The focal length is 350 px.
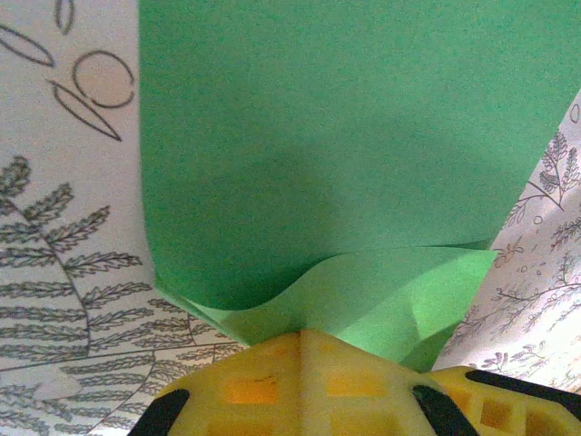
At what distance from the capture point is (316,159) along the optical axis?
2.69 inches

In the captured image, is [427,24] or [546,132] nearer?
[427,24]

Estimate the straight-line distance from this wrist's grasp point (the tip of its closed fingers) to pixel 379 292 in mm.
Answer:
26

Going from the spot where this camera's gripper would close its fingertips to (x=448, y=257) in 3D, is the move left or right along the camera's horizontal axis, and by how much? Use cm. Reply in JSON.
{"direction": "right", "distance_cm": 4.3}

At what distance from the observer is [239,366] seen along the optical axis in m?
0.072

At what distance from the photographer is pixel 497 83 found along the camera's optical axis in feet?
0.265

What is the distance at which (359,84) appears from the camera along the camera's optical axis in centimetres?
6.5

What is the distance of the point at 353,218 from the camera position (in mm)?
80

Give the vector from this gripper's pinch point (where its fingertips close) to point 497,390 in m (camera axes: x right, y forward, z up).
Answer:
(0.061, 0.014, -0.019)

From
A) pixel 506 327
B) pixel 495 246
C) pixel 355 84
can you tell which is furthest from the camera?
pixel 506 327

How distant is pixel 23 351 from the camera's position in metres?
0.060

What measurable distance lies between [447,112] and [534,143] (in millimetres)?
39

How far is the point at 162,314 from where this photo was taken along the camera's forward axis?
0.229 ft

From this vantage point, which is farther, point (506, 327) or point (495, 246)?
point (506, 327)

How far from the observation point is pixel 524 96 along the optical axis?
87 millimetres

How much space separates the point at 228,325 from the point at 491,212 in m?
0.082

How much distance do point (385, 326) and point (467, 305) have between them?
38 millimetres

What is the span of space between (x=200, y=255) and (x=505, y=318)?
0.462 ft

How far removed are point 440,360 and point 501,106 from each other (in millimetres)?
100

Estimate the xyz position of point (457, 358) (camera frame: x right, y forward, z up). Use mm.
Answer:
(68, 146, -58)

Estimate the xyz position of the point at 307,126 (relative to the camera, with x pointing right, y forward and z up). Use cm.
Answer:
(0.2, 6.4, 1.7)

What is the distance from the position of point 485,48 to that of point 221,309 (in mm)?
79

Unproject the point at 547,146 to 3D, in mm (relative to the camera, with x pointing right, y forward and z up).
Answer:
(74, 102, 21)

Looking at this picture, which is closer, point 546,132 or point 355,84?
point 355,84

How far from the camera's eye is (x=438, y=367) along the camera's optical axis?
14.3 cm

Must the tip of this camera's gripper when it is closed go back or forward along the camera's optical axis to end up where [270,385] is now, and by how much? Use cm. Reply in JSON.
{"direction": "back", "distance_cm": 2.4}

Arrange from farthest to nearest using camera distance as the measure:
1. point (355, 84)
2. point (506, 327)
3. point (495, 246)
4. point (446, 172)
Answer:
point (506, 327) > point (495, 246) > point (446, 172) > point (355, 84)
